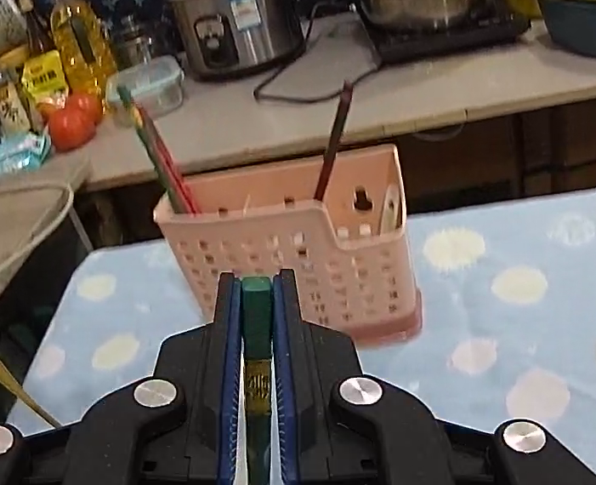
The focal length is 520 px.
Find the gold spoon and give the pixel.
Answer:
(5, 376)

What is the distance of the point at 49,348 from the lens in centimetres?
52.5

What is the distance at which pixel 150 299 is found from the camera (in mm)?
563

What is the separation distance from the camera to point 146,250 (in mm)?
643

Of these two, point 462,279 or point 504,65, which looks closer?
point 462,279

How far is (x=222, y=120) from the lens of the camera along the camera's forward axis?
848 millimetres

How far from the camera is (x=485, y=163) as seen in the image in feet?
2.804

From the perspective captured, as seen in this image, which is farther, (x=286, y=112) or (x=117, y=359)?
(x=286, y=112)

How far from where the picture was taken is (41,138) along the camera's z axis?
0.940 metres

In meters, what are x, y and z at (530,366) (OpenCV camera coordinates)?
(0.178, 0.100, 0.371)

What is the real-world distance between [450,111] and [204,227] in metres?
0.441

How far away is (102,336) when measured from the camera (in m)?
0.526

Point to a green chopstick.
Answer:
(253, 338)

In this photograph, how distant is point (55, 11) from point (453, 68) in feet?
2.605

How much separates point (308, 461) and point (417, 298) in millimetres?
395

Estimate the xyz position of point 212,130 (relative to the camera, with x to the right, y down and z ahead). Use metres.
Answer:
(-0.136, -0.178, 0.826)

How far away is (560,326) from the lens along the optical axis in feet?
1.278

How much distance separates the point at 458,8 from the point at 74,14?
0.754m

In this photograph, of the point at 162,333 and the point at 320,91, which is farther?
the point at 320,91
